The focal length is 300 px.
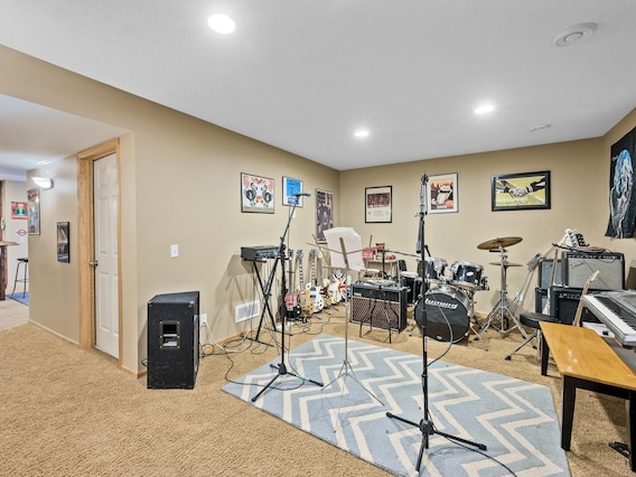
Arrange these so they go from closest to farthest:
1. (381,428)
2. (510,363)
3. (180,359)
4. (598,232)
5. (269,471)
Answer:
(269,471)
(381,428)
(180,359)
(510,363)
(598,232)

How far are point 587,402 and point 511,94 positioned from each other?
248cm

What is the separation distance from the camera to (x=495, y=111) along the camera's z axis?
2.99m

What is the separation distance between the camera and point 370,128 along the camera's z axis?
3450 mm

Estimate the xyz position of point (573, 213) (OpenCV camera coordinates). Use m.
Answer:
(3.30, -0.33, 4.09)

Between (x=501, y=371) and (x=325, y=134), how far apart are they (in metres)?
3.03

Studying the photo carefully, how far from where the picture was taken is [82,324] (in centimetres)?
315

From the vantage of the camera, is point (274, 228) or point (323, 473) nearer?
point (323, 473)

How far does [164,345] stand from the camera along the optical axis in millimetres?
2414

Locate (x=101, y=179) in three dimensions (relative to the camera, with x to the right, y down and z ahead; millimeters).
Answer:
(-2258, -611, 3058)

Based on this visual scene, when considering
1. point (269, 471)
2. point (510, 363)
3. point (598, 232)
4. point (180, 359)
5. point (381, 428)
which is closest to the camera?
point (269, 471)

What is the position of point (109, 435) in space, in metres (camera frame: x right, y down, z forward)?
(-1.33, 1.25, 1.87)

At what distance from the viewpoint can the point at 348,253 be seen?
267cm

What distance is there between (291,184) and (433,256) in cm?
252

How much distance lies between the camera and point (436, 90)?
99.3 inches

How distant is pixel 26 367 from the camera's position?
2730mm

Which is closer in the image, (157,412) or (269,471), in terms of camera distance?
(269,471)

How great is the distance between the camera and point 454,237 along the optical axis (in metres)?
4.80

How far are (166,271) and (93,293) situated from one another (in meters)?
1.12

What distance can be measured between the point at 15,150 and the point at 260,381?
11.5ft

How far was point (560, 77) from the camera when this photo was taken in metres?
2.34

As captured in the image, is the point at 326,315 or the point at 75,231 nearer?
the point at 75,231

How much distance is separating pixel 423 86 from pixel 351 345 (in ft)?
8.56
